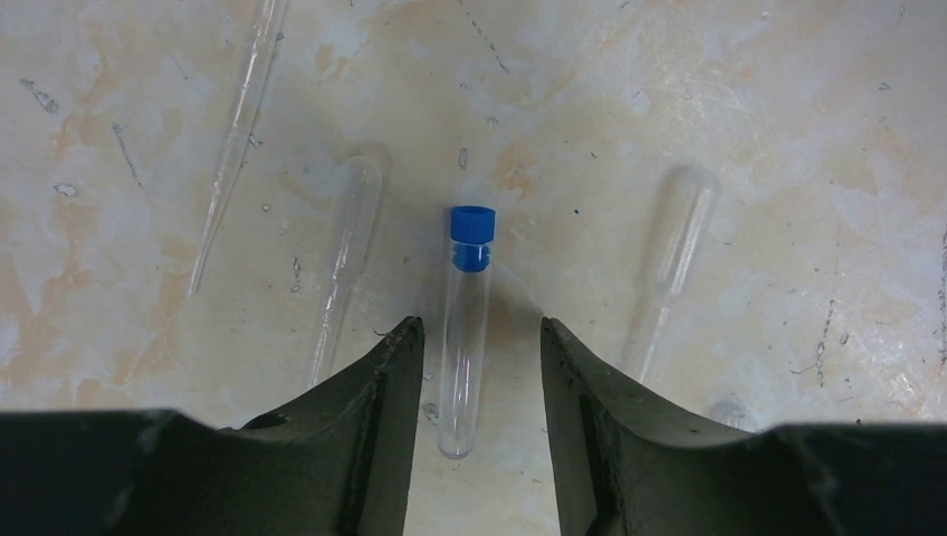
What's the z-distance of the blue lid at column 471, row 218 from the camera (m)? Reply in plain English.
The camera is separated from the blue lid at column 471, row 218 by 0.134 m.
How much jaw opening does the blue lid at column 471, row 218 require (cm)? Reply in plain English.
A grasp on the blue lid at column 471, row 218 requires a jaw opening of about 1.2 cm.
